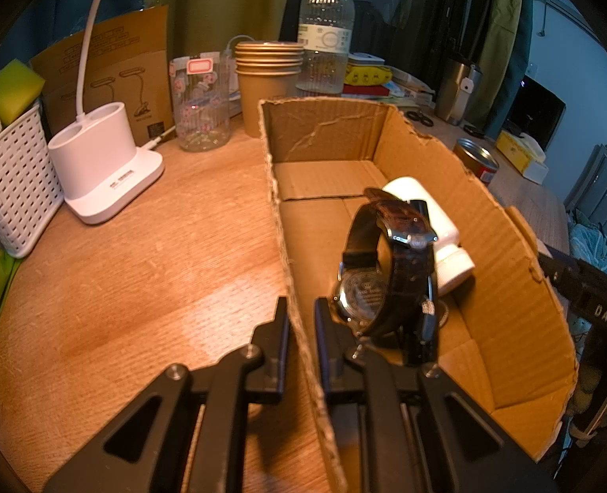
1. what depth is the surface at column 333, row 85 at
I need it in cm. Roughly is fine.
About 24 centimetres.
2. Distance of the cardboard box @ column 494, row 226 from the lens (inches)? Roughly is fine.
About 4 inches.
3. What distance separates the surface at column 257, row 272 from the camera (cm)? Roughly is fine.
About 15 centimetres.
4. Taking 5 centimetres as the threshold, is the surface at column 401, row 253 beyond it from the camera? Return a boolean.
True
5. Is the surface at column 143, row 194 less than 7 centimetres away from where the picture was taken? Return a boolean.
False
